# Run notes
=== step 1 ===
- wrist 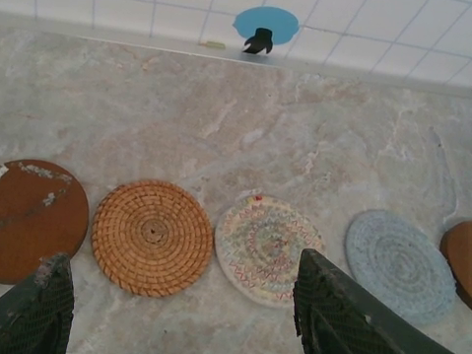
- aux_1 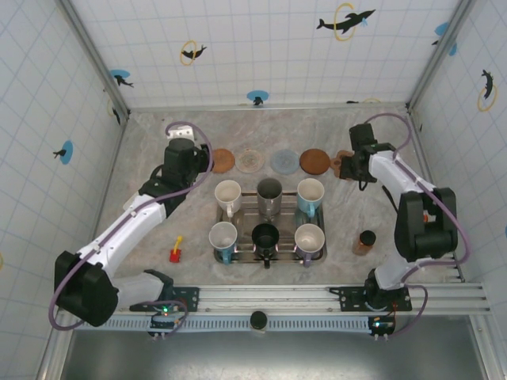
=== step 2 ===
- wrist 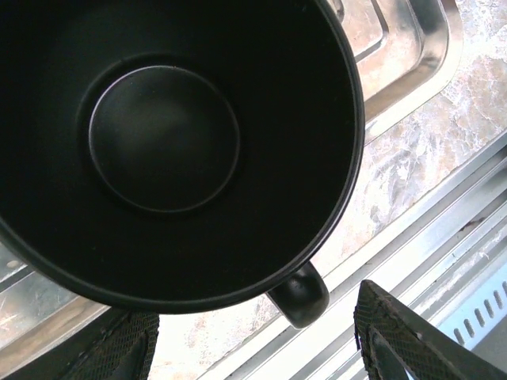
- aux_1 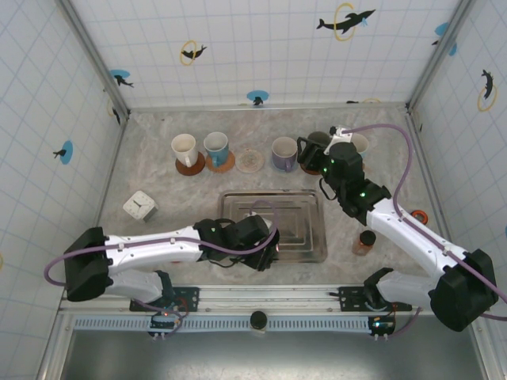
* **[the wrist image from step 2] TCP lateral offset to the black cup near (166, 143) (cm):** left 4.1
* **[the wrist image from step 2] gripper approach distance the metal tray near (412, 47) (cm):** 13.9
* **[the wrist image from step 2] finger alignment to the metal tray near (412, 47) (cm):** right 9.6, up 6.4
